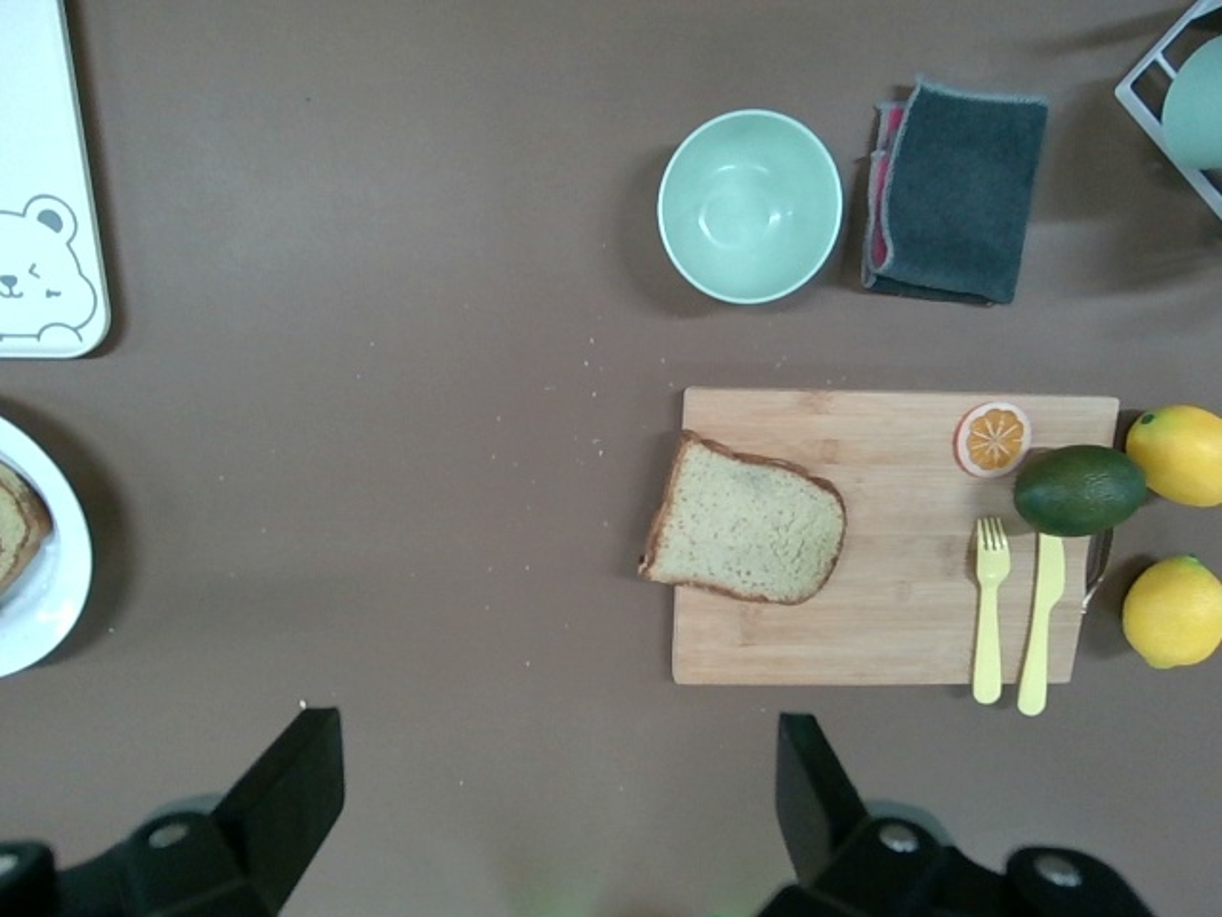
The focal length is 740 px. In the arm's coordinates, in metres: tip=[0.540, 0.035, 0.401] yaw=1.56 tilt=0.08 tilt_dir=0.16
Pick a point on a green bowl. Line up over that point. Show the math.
Green bowl: pixel (749, 199)
Going straight down, the gripper lands at: (588, 434)
Error right in the picture ≈ 0.115 m
Error up in the picture ≈ 0.166 m
Picture right, in the arm's axes = (cos(yaw), sin(yaw)) = (cos(1.56), sin(1.56)) = (0.011, 1.000)
Picture up, in the arm's axes = (-sin(yaw), cos(yaw)) = (-1.000, 0.011)
Move = error right × picture right + error up × picture up = 0.115 × (0.011, 1.000) + 0.166 × (-1.000, 0.011) = (-0.165, 0.117) m
Target = tip + move = (0.540, 0.035) + (-0.165, 0.117) = (0.375, 0.152) m
Length of the move = √((-0.165)² + 0.117²) = 0.202 m
Lined up already (within 0.02 m)? 0.202 ≥ 0.02, so no
